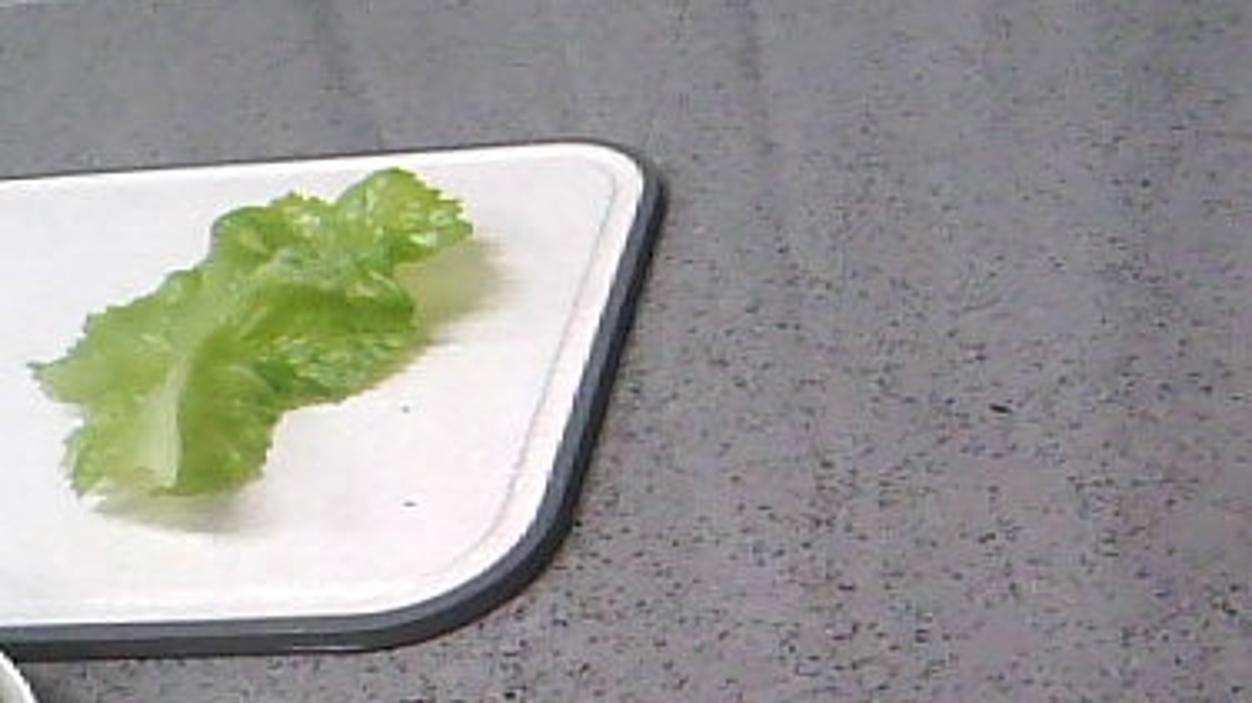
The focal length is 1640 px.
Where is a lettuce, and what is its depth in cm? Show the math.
Location: (301, 311)
Edge pixels: (71, 474), (435, 194)
Apparent size = √((435 − 71)² + (474 − 194)²) = 459 px
Actual size ≈ 13.7 cm
Depth = focal length × actual size / apparent size = 1640 × 13.7 / 459 = 48.9 cm
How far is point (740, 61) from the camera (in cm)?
62.9
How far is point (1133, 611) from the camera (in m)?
0.375
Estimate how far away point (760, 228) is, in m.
0.531
